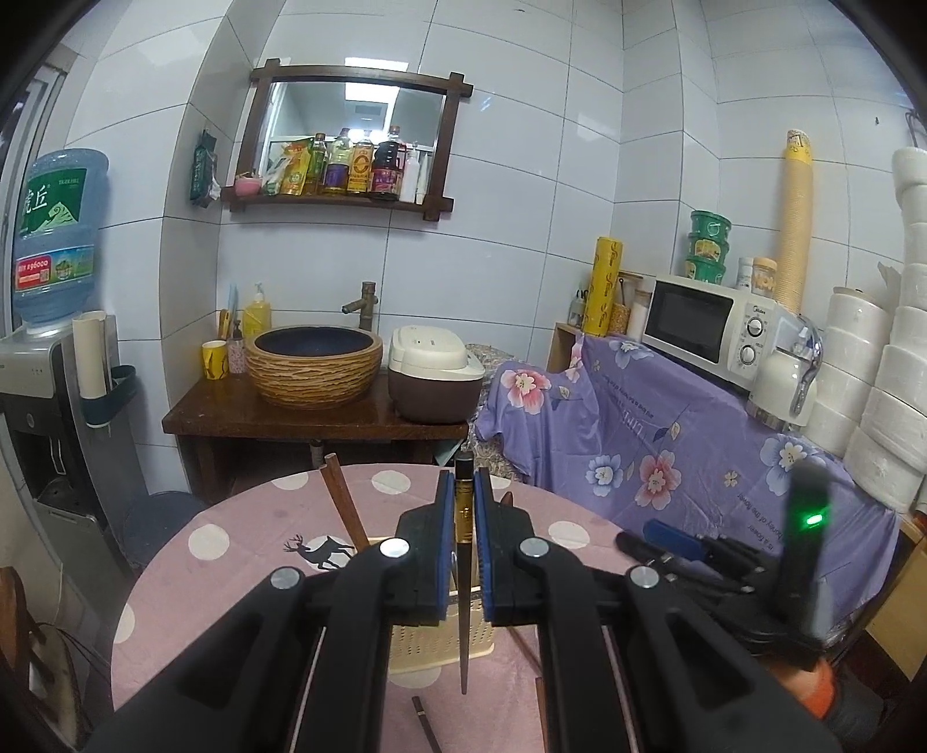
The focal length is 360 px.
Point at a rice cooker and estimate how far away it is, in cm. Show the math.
Location: (435, 377)
Edges: (388, 371), (482, 379)
Span in pixels = √((482 - 388)² + (379 - 371)²) = 94 px
Physical span ≈ 21.9 cm
Depth = focal length · physical span / span in pixels = 360 · 21.9 / 94 = 83.9 cm
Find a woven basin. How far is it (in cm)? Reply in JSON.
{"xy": [300, 367], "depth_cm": 73.7}
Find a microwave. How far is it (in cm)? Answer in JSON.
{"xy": [719, 331], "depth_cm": 77.1}
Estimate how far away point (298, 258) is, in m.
1.018
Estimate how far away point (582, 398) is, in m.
0.988
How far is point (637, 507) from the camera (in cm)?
83.2
